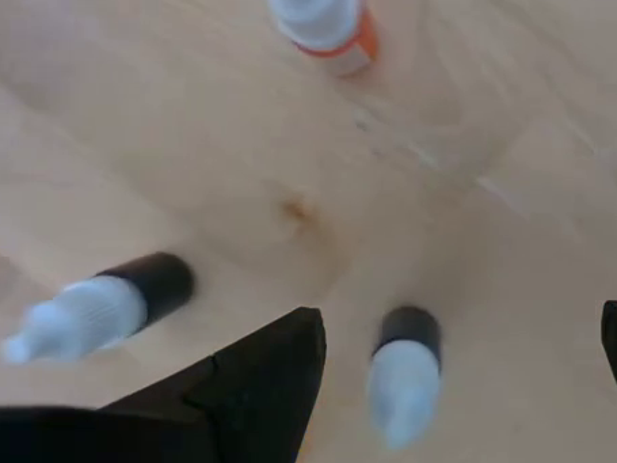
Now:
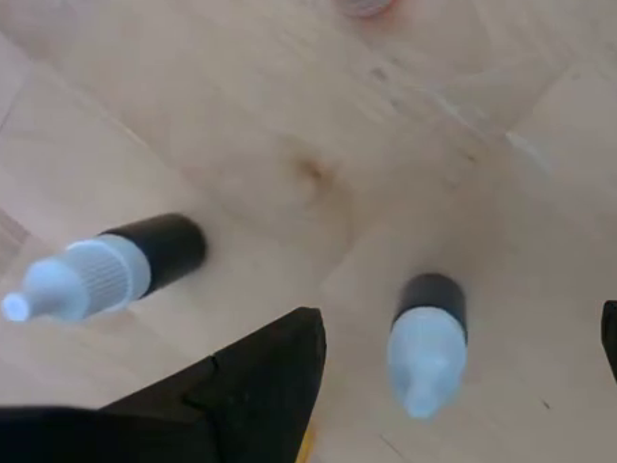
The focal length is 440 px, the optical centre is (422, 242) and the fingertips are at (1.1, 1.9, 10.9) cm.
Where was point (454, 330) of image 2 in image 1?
[429, 362]
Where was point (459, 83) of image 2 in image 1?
[434, 134]
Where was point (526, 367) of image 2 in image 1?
[500, 394]
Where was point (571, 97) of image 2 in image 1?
[536, 148]
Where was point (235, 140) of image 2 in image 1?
[223, 185]
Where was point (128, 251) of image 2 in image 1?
[121, 291]
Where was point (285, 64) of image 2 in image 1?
[272, 118]
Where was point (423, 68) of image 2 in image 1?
[401, 121]
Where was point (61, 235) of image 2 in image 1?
[53, 274]
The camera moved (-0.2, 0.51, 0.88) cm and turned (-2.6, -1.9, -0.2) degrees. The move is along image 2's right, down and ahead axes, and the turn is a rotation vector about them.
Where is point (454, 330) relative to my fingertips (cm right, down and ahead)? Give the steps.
Same point in image 1: (429, 362)
Lens distortion: small
With the camera's turn undone = (429, 362) rotated by (2.6, 1.9, 0.2) degrees = (443, 341)
Disparity in x = 443 - 454 = -11 px
Pixels from centre = 443 - 422 = 21 px
Depth = (focal length * move right - pixels from centre * move ahead) / disparity = (440 * (-0.2) - 21 * 0.88) / (-11) = (-88 - 18.48) / (-11) = -106.48 / (-11) = 9.7 cm
Right of the camera = (x - centre x) * depth / focal length = (454 - 422) * 9.7 / 440 = 0.7 cm
Down from the camera = (y - centre y) * depth / focal length = (330 - 242) * 9.7 / 440 = 1.9 cm
Offset = (right, down, depth) - fingertips = (0.7, 1.9, 9.7) - (1.1, 1.9, 10.9) = (-0.4, 0.0, -1.2) cm
Between the fingers? yes
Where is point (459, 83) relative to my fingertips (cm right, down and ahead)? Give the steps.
Same point in image 1: (434, 134)
Lens distortion: small
With the camera's turn undone = (434, 134) rotated by (2.6, 1.9, 0.2) degrees = (449, 112)
Disparity in y = 112 - 83 = 29 px
Pixels from centre = 112 - 242 = -130 px
Depth = (focal length * move down - pixels from centre * move ahead) / disparity = (440 * 0.51 - (-130) * 0.88) / 29 = (224.4 - (-114.4)) / 29 = 338.8 / 29 = 11.7 cm
Right of the camera = (x - centre x) * depth / focal length = (459 - 422) * 11.7 / 440 = 1.0 cm
Down from the camera = (y - centre y) * depth / focal length = (83 - 242) * 11.7 / 440 = -4.2 cm
Offset = (right, down, depth) - fingertips = (1.0, -4.2, 11.7) - (1.1, 1.9, 10.9) = (-0.1, -6.1, 0.8) cm
Between the fingers? no
